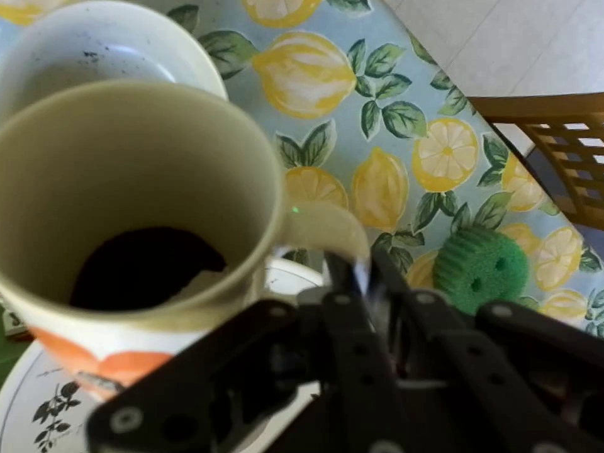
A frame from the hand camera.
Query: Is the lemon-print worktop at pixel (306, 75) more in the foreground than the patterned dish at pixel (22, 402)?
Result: no
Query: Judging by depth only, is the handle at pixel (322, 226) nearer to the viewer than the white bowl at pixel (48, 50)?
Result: yes
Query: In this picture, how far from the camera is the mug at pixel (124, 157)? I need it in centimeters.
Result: It's about 17.8 cm away.
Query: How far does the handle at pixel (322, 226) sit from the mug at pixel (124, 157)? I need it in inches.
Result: Approximately 3.3 in.
